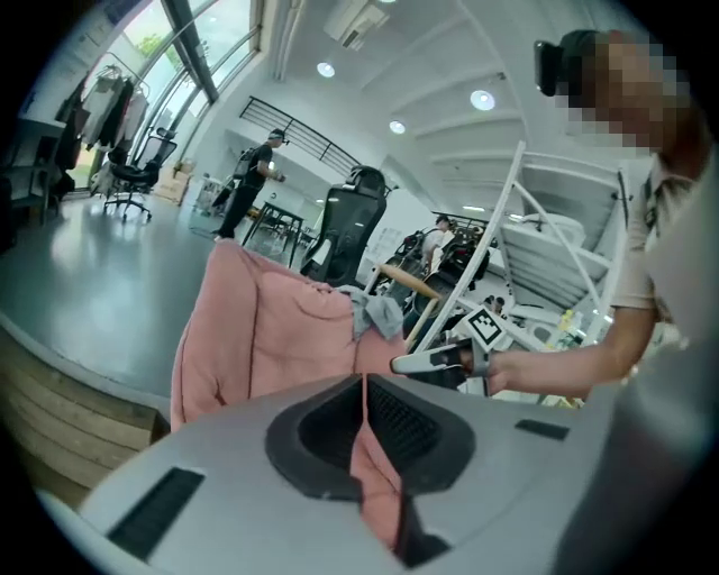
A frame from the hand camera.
1. Which is closer to where the photo was taken from, the point at (491, 327) or the seat at (270, 336)?
The point at (491, 327), I think.
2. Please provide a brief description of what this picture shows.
A wide-angle gripper view shows pink fabric held between dark jaws in a bright, high-ceilinged workspace, with people, office chairs and a rack of clothes in the surroundings.
3. Identify the one closer to the camera: the point at (273, 385) or the point at (426, 147).
Pretty sure it's the point at (273, 385).
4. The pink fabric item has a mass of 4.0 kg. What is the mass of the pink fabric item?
The pink fabric item has a mass of 4.0 kg.
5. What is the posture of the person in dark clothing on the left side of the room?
Standing upright
